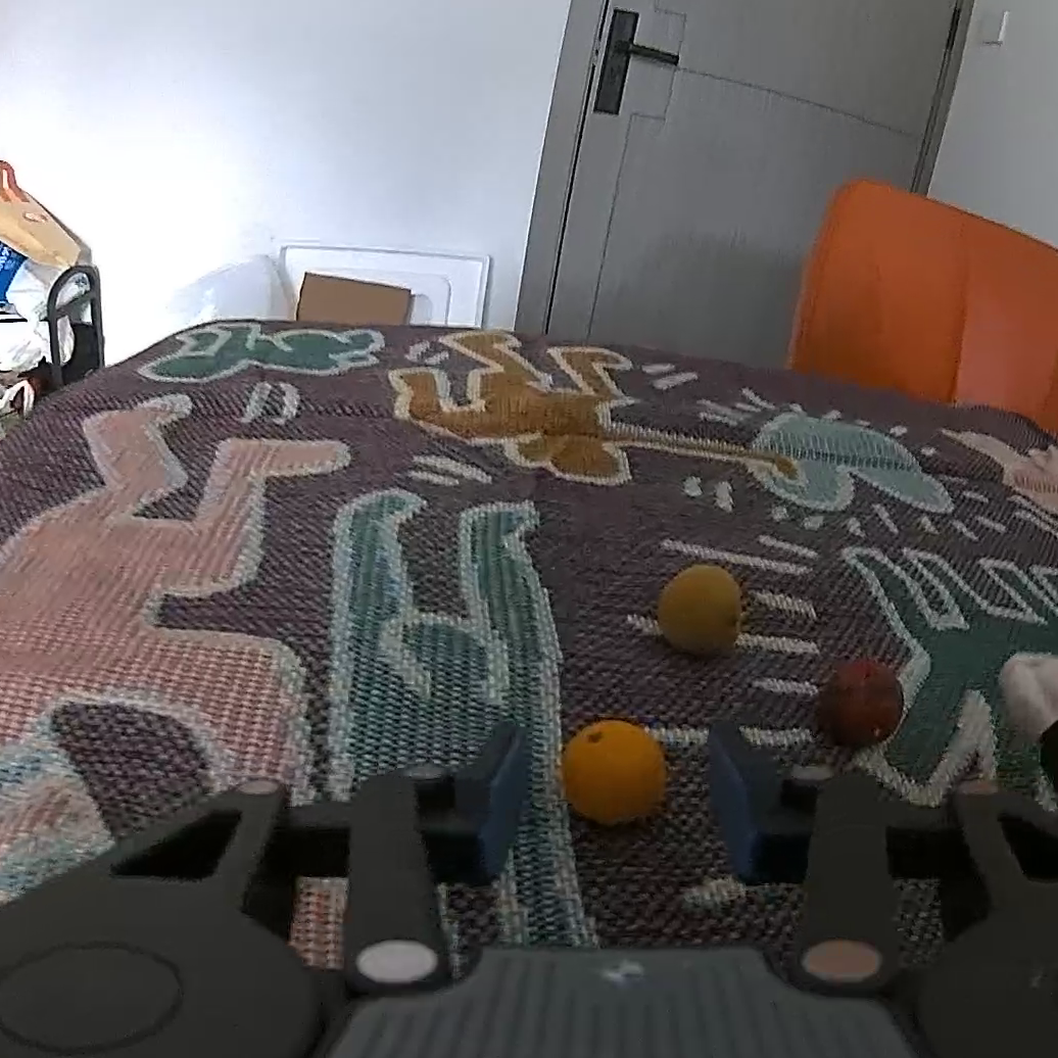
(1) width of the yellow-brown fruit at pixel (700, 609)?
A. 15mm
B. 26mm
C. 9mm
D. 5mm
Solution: B
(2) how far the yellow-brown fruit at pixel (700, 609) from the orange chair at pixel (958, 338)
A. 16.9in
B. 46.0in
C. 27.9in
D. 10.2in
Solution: C
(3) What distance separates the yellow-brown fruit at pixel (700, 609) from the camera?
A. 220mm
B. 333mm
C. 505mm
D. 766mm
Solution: A
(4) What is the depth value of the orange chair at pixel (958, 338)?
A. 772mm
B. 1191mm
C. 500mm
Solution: A
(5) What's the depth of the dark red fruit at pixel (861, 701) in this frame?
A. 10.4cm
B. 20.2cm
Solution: B
